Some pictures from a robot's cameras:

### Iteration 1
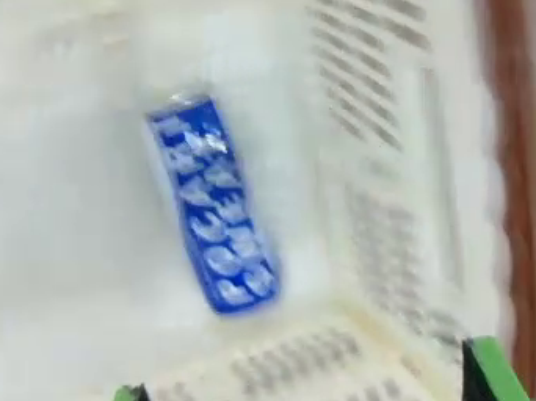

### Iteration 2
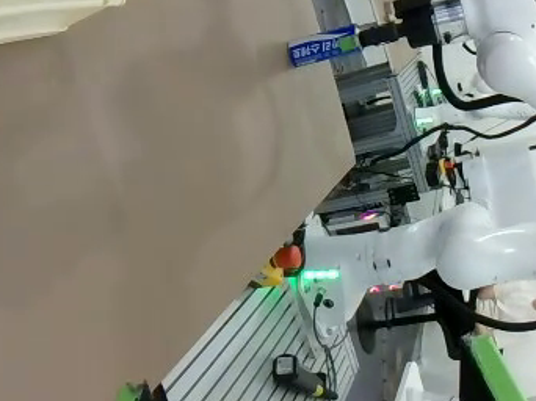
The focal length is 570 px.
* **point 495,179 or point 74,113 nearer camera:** point 74,113
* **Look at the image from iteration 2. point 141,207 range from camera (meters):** 0.57
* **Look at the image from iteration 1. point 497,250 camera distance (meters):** 0.20
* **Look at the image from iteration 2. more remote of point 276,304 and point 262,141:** point 276,304
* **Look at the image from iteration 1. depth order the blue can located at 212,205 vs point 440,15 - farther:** blue can located at 212,205
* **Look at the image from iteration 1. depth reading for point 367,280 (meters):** 0.35
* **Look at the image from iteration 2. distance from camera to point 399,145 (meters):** 2.77
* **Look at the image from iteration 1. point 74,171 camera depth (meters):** 0.33
